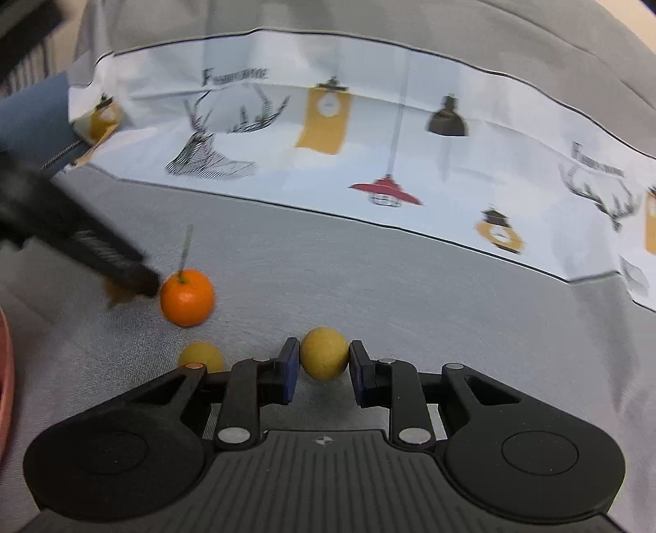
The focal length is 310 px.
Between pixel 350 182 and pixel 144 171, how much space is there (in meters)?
0.266

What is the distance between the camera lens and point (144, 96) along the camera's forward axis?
0.392 metres

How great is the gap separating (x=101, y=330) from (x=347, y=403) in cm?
18.0

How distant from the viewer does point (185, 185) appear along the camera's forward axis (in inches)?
12.58

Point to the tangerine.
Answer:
(187, 298)

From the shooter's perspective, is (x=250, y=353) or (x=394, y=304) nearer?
(x=250, y=353)

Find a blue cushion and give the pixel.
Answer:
[32, 110]

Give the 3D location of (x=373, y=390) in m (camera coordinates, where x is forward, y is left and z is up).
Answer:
(0.097, -0.016, -0.039)

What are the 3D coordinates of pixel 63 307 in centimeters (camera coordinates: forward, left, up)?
(18.4, 21.6, -2.7)

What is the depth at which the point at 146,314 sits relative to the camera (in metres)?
0.196

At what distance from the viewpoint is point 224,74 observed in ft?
1.236

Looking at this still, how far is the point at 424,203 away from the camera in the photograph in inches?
12.97

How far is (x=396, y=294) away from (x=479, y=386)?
6.09 inches

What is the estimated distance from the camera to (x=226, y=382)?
9.0cm

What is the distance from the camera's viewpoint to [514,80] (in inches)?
12.84

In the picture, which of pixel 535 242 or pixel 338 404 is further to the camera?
pixel 535 242

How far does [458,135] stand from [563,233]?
19.6 centimetres

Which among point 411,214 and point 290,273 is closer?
point 290,273

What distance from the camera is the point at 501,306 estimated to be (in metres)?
0.231
